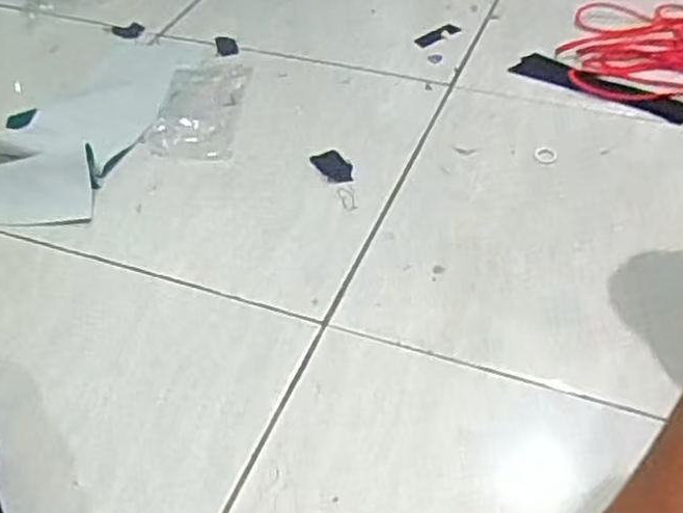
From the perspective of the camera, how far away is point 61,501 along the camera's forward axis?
1.735 ft

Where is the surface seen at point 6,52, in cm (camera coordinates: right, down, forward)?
(-41.6, -25.3, 93.1)

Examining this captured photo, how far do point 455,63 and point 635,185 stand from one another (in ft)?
0.92

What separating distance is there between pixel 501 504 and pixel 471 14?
28.40 inches

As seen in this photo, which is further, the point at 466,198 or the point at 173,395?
the point at 466,198

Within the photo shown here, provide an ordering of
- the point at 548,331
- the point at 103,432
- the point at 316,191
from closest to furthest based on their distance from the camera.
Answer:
the point at 103,432 → the point at 548,331 → the point at 316,191

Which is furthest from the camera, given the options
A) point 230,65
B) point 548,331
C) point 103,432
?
point 230,65

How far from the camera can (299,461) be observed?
544mm

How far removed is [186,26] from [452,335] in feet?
2.02

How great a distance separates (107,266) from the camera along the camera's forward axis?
0.69 metres

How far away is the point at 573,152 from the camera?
801mm

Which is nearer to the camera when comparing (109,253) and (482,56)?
(109,253)

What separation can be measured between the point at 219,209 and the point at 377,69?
30.9 centimetres

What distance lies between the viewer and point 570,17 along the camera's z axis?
996mm

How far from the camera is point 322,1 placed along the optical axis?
1.03 metres

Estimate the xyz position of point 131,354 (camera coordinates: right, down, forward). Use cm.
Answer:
(-17.6, 8.2, 62.1)

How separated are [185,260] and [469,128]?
1.121 feet

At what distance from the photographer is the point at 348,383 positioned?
59.7 centimetres

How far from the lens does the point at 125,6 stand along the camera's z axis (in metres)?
1.05

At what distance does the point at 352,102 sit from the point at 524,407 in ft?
1.44

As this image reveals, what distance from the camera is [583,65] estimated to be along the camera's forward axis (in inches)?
36.15

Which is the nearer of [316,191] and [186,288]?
[186,288]

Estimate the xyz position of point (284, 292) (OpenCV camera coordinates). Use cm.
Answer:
(-5.0, 3.2, 66.6)
